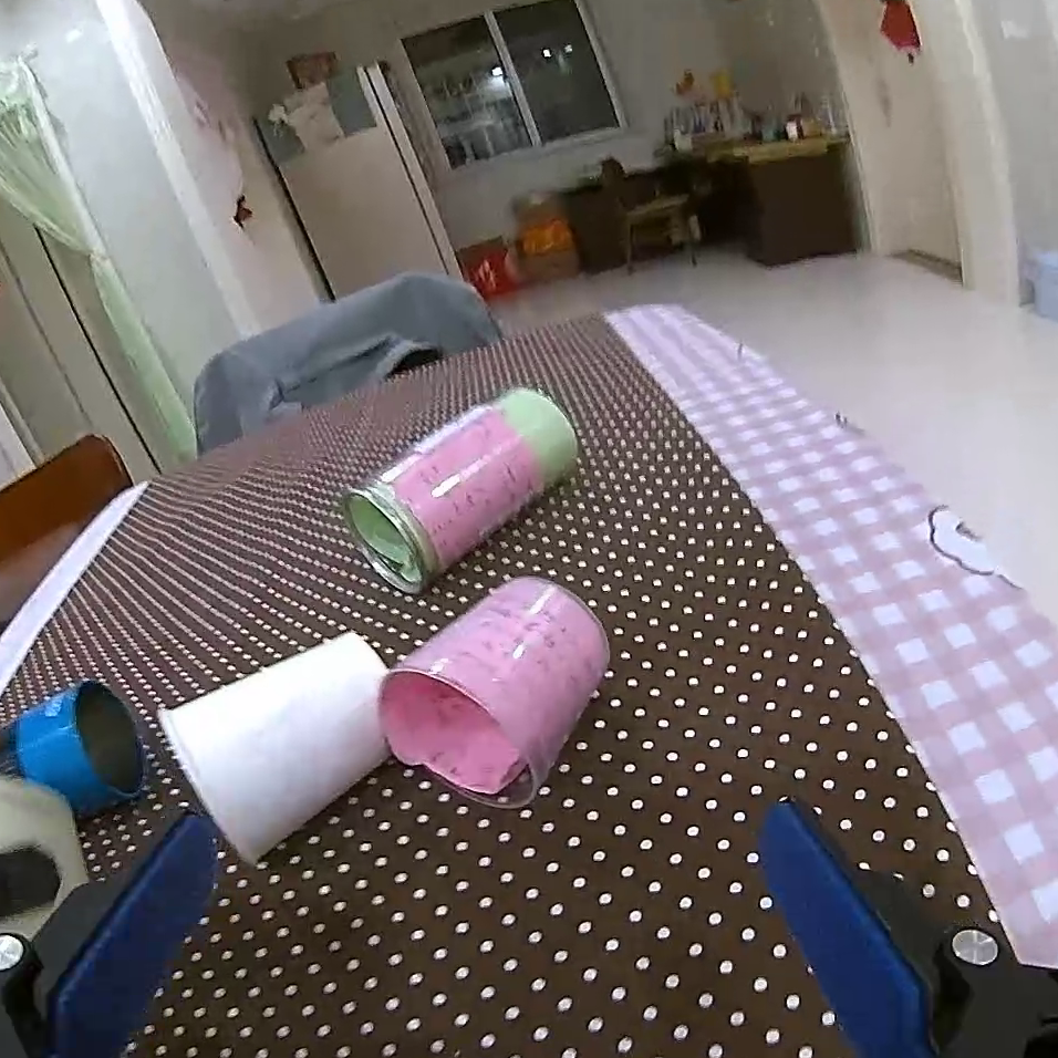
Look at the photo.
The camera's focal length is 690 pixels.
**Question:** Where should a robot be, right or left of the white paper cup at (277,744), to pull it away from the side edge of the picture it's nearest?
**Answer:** Right

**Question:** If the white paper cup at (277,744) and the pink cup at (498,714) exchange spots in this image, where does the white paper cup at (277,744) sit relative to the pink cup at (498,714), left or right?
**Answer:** Right

